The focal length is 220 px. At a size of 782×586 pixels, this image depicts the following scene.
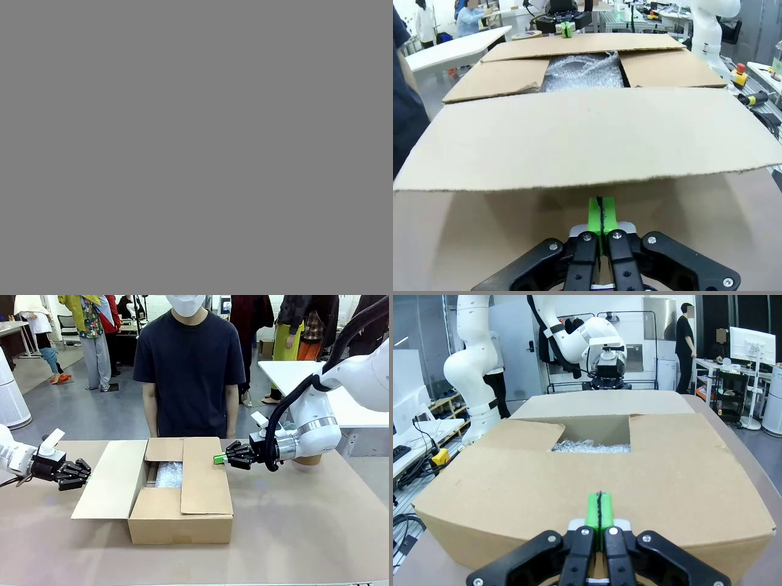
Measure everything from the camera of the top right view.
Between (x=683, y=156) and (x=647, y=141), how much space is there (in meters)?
0.028

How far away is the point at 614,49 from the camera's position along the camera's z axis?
31.0 cm

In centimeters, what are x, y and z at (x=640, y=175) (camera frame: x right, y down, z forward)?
(3.2, 1.6, 12.4)

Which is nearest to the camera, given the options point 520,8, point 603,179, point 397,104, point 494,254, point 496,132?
point 603,179

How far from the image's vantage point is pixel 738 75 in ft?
2.425

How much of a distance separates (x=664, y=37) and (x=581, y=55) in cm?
17.9

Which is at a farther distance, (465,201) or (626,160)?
(465,201)

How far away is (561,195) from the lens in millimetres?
247

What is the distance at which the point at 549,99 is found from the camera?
20.3 cm

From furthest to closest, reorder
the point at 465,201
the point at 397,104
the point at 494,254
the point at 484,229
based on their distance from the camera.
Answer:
the point at 397,104 → the point at 465,201 → the point at 484,229 → the point at 494,254

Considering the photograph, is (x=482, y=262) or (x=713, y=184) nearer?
(x=482, y=262)

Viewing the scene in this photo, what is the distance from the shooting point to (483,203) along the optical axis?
240mm

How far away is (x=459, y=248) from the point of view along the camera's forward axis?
19.3 cm

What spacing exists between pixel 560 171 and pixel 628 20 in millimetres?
2264

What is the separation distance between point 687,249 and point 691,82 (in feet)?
0.684

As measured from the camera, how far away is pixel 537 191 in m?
0.252

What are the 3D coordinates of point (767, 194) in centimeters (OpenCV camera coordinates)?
(24.5, 6.4, 21.7)

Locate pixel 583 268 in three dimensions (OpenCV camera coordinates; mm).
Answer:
(-1, 56, 91)

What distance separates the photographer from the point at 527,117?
18.1cm

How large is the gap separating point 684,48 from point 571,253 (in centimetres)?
35.8

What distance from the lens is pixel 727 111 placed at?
0.592ft

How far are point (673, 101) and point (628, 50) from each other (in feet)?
0.581

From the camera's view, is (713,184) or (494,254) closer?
(494,254)
